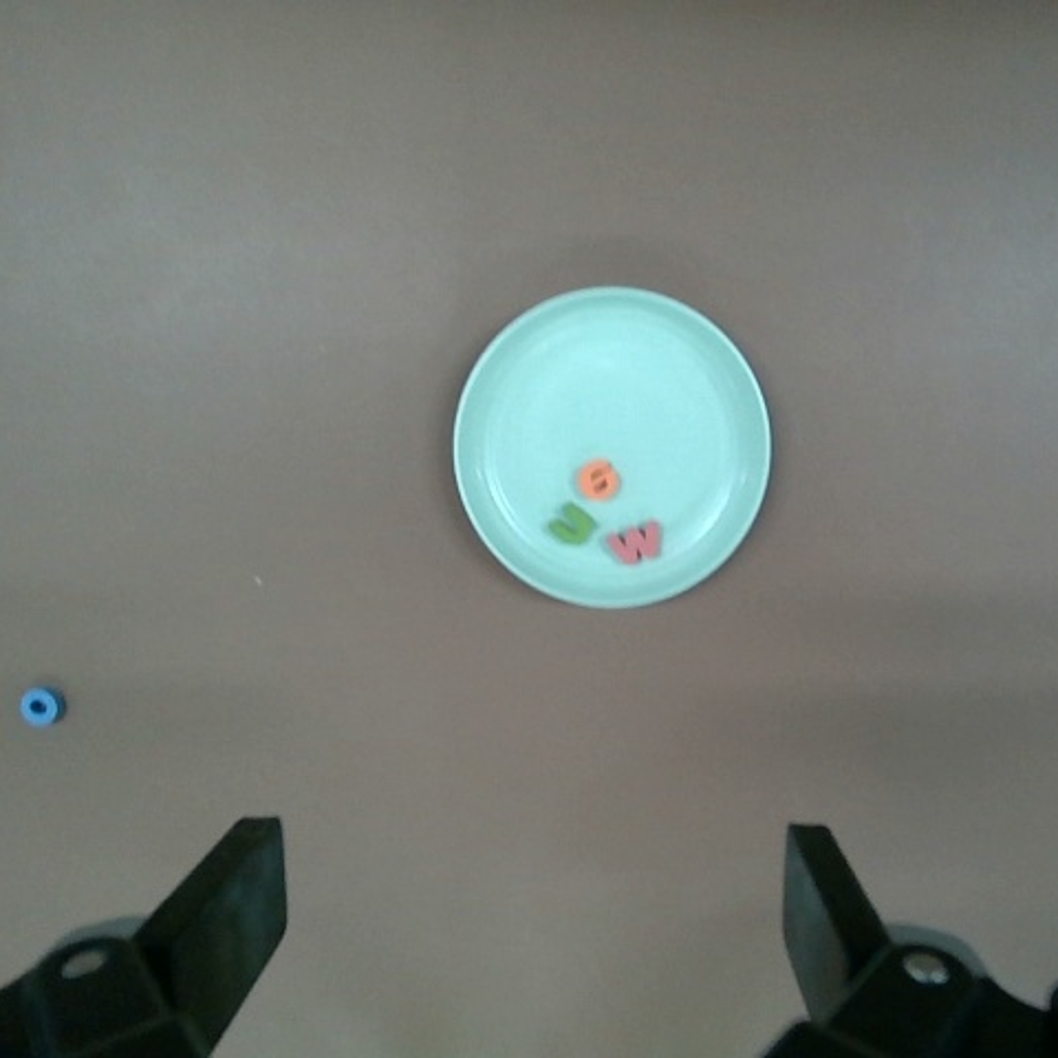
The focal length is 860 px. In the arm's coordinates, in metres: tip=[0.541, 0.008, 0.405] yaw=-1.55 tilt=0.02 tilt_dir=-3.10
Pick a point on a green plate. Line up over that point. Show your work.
Green plate: pixel (549, 375)
Going straight down, the gripper lands at: (575, 540)
Offset right in the picture ≈ -0.015 m
Offset up in the picture ≈ 0.107 m
Picture right, in the arm's axes = (cos(yaw), sin(yaw)) = (cos(-1.55), sin(-1.55)) = (0.021, -1.000)
Picture up, in the arm's axes = (-sin(yaw), cos(yaw)) = (1.000, 0.021)
Move = offset right × picture right + offset up × picture up = -0.015 × (0.021, -1.000) + 0.107 × (1.000, 0.021) = (0.107, 0.017) m
Goal = tip + move = (0.541, 0.008) + (0.107, 0.017) = (0.648, 0.025) m
Length of the move = √(0.107² + 0.017²) = 0.108 m
Already lined up (within 0.02 m)? 0.108 ≥ 0.02, so no
